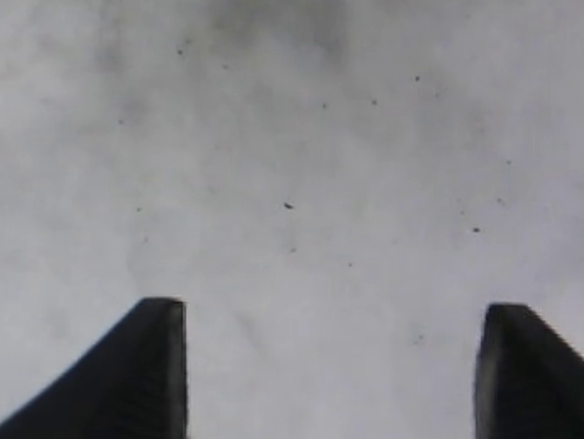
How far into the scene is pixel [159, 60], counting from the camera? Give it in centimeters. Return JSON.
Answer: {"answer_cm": 18.2}
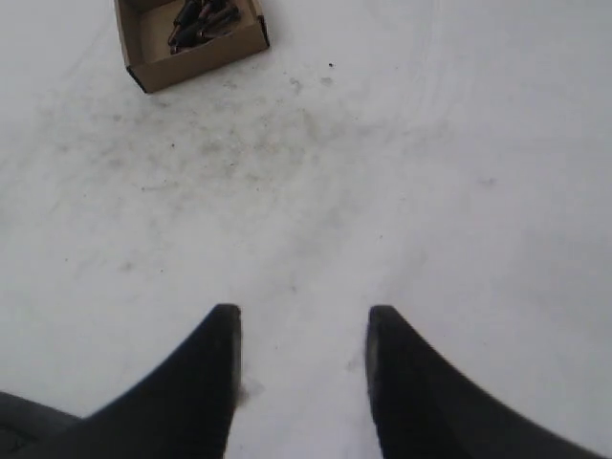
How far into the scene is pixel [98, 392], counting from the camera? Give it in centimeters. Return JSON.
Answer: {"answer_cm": 36.8}
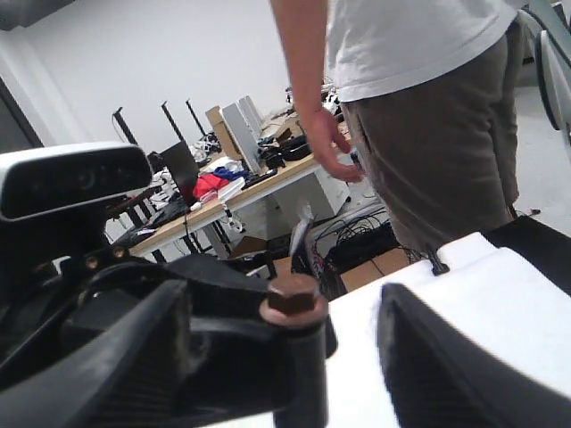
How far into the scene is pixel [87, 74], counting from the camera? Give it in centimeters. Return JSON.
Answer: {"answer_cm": 483.1}
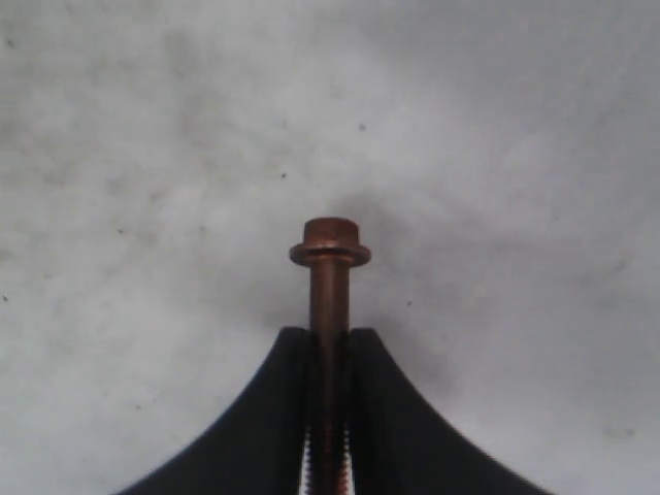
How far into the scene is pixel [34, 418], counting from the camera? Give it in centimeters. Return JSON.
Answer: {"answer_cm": 17.9}
